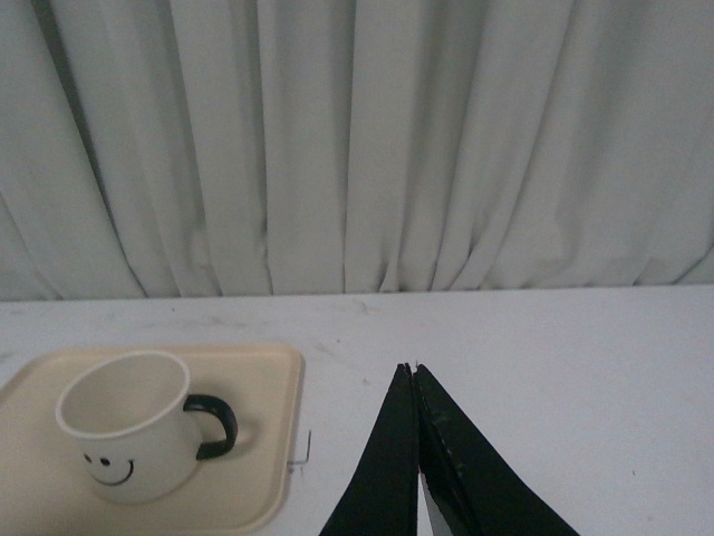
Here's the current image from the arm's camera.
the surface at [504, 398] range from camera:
0.46 m
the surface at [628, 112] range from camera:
0.48 m
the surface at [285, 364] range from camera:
0.50 m
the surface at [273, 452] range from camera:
0.40 m
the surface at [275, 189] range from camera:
0.51 m
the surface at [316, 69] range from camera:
0.44 m
